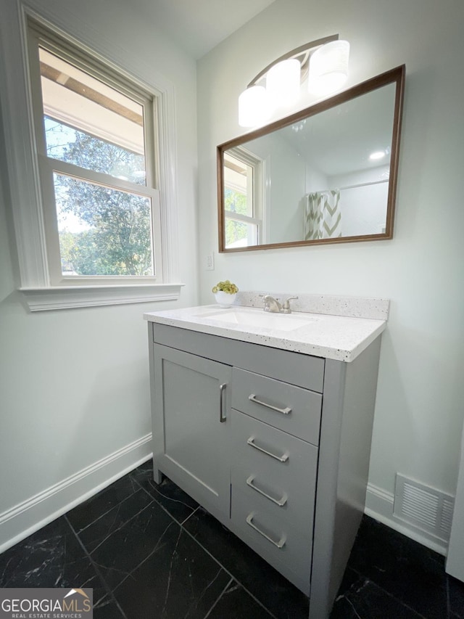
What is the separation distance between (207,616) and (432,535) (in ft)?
3.05

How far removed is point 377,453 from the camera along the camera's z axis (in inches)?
45.1

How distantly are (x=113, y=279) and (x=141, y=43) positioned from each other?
4.07 ft

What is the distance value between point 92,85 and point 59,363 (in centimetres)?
136

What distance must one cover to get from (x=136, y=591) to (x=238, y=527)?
1.31ft

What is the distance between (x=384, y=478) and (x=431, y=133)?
1.43m

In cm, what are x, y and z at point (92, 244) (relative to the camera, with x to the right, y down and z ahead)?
(-70, -32, 126)

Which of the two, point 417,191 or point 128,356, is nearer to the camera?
point 417,191

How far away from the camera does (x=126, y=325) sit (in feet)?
4.59

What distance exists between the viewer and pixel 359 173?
1.07m

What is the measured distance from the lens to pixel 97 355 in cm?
129

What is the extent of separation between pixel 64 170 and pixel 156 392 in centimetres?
110

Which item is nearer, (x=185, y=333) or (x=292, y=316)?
(x=185, y=333)

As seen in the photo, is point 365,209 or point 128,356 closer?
point 365,209

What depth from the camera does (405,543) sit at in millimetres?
1049

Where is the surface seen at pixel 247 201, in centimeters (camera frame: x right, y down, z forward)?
(9, -63, 146)

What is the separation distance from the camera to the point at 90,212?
1.24 meters

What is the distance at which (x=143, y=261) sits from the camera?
1499 millimetres

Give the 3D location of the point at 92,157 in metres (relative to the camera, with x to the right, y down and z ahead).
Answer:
(-0.69, -0.75, 1.24)

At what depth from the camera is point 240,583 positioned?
0.89m

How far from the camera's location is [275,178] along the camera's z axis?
52.7 inches
